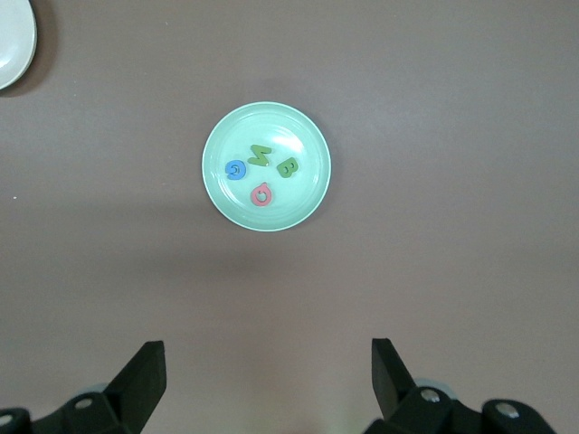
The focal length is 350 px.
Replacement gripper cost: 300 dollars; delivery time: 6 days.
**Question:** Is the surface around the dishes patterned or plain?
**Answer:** It is plain, with soft shadows and a slight sheen.

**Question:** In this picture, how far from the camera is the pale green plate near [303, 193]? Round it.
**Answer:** I'd say 56 cm.

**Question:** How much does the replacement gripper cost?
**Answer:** The replacement gripper costs 300 dollars.

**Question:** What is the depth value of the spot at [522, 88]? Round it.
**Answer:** The spot at [522, 88] sits about 54 cm away.

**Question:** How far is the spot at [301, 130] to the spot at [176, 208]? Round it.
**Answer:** About 24 cm apart.

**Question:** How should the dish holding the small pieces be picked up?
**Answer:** Grip the rim and keep it level

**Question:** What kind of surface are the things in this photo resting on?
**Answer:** A smooth, plain greyish-brown surface

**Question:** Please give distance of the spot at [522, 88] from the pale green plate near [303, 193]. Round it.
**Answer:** roughly 38 cm

